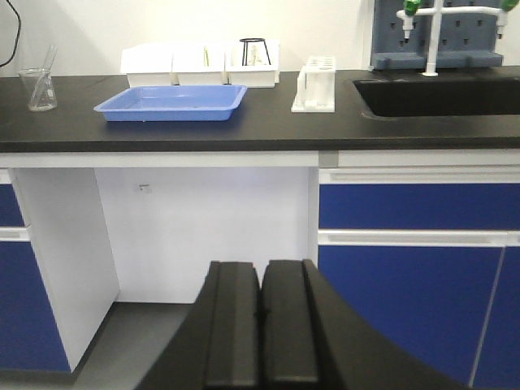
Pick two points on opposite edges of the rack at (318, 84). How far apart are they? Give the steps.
Actual size ≈ 9.1 cm
Endpoints: (297, 84), (334, 84)
Size in pixels = 334 - 297 = 37 px
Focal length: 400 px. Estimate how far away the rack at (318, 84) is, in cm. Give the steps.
Depth = focal length · actual size / size in pixels = 400 · 9.1 / 37 = 98.4 cm
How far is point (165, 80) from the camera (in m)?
1.228
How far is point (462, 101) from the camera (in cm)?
123.1
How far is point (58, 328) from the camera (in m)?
1.072
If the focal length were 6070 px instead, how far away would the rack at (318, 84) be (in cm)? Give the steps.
Depth = focal length · actual size / size in pixels = 6070 · 9.1 / 37 = 1492.9 cm
